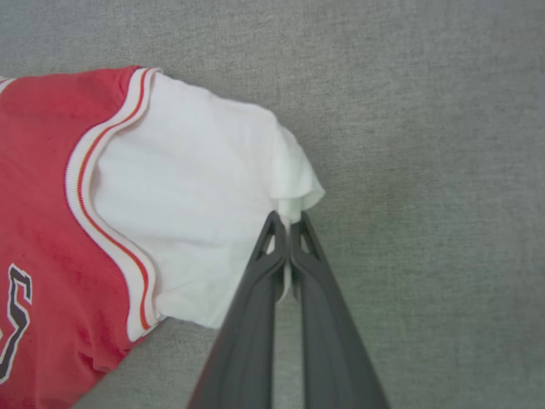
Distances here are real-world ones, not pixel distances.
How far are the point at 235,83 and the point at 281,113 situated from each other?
31 mm

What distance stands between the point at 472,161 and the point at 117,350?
8.28 inches

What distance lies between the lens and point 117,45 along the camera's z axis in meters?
0.170

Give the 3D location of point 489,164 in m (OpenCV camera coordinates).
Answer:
(0.103, -0.019, 0.125)

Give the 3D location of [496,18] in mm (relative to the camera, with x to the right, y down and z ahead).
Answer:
(112, -93, 127)

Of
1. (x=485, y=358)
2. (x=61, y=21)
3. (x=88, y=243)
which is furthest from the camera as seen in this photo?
(x=61, y=21)

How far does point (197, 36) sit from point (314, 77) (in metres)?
0.073

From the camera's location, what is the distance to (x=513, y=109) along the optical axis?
0.124m

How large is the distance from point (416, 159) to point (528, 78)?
0.067 meters

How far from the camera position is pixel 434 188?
0.130 metres

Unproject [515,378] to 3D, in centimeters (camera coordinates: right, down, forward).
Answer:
(11.4, 8.2, 12.0)

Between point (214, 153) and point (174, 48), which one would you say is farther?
point (174, 48)

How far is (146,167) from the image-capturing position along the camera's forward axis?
144 millimetres

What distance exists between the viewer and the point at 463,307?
12.6cm

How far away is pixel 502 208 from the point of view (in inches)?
4.85

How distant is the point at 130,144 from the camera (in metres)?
0.147

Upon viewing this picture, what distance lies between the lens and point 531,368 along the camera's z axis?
4.66 inches

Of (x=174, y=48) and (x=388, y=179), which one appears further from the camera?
(x=174, y=48)

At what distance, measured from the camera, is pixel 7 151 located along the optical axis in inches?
6.31

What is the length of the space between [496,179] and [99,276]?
21.1cm

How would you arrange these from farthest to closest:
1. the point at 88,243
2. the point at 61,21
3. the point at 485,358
the point at 61,21
the point at 88,243
the point at 485,358

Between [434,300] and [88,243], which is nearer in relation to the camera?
[434,300]

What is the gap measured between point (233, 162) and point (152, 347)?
0.118 m
